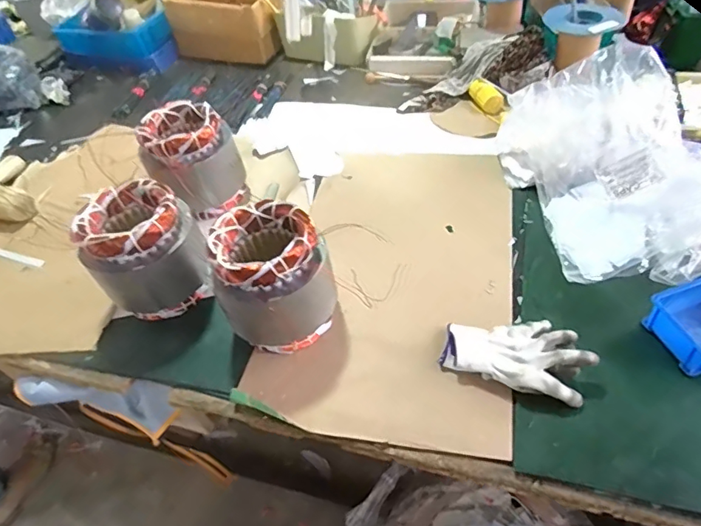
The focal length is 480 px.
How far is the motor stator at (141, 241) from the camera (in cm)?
69.2
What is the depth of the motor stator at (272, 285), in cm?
63.7
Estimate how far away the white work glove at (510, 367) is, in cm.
60.7
